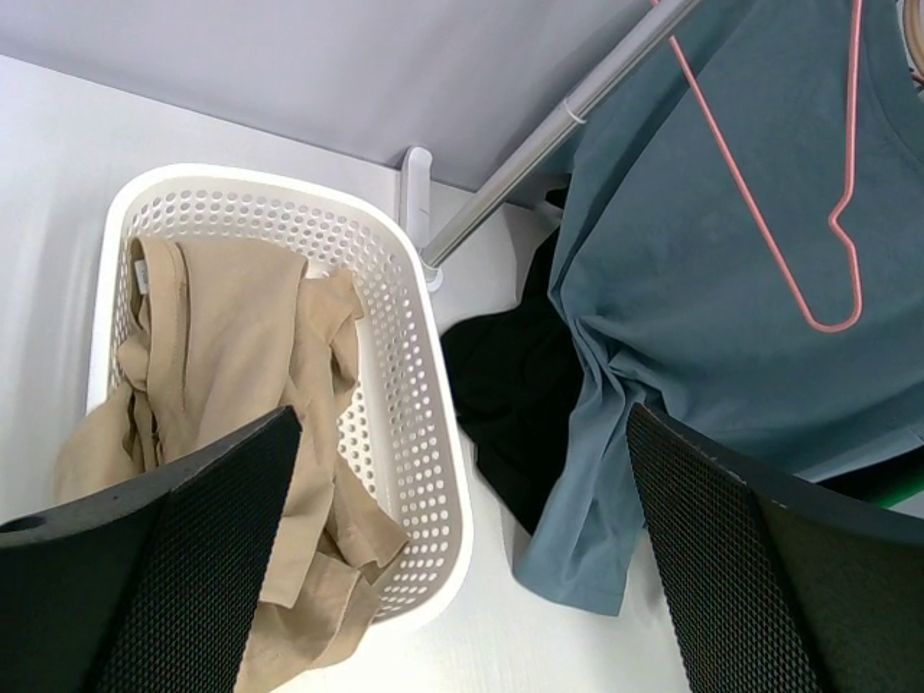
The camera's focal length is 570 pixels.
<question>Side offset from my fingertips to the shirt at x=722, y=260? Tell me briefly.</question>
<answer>About 236 mm to the right.</answer>
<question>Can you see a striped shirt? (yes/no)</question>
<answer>no</answer>
